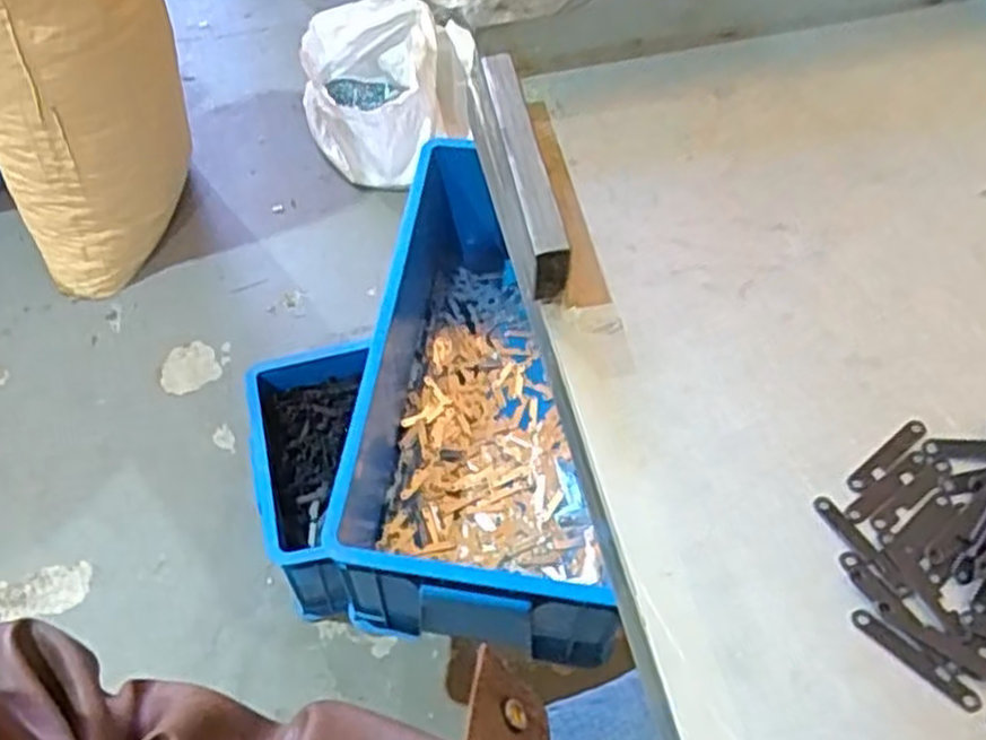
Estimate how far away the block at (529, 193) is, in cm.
51.9
